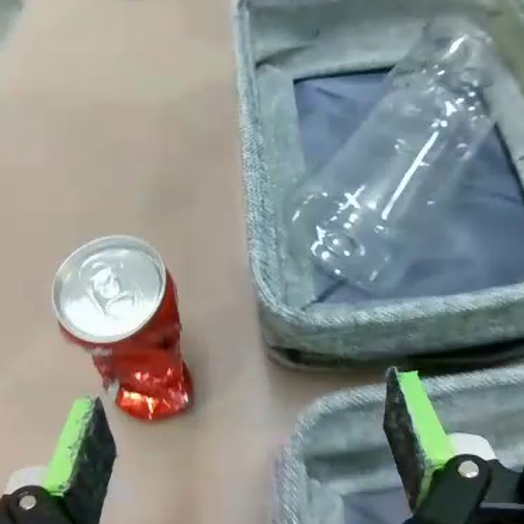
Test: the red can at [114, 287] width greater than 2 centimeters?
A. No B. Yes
B

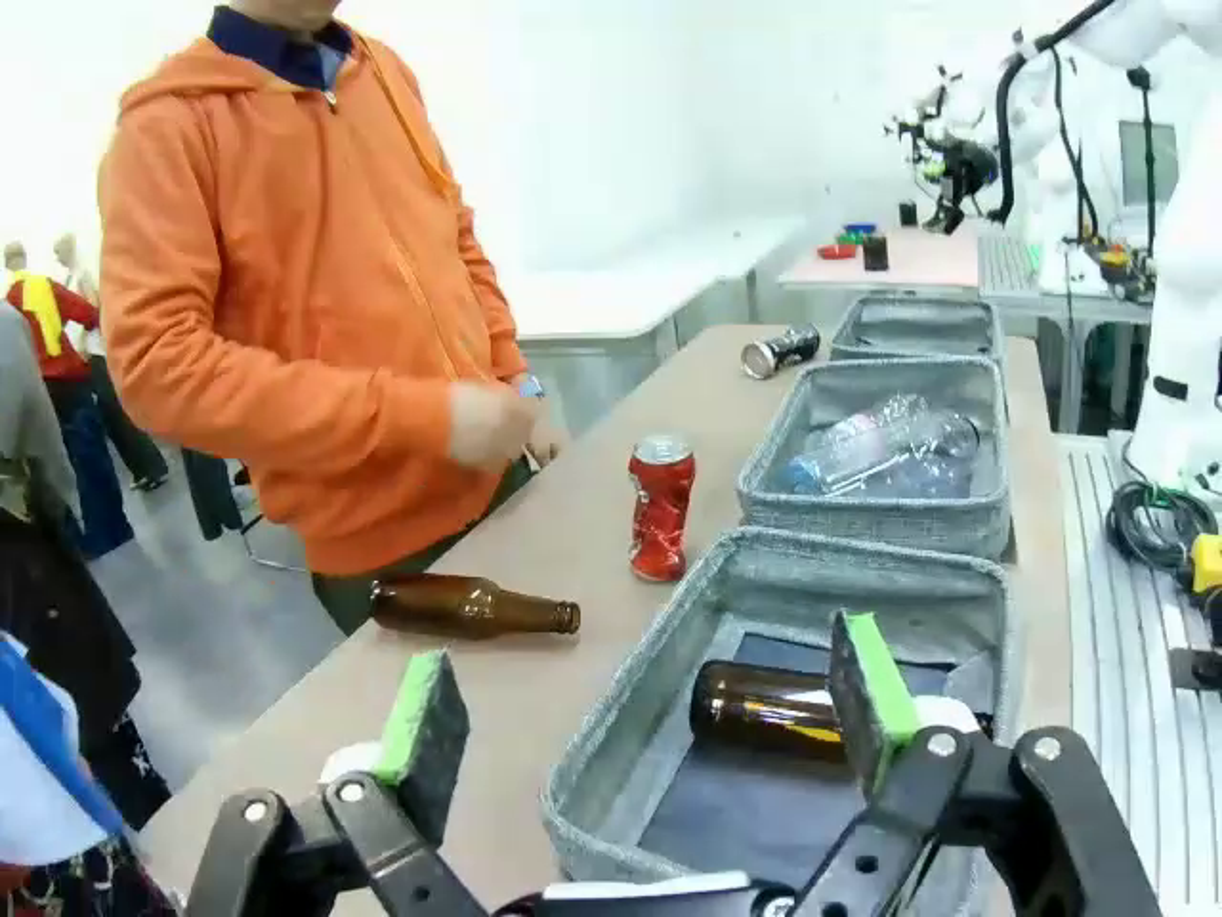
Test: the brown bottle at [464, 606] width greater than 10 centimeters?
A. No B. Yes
A

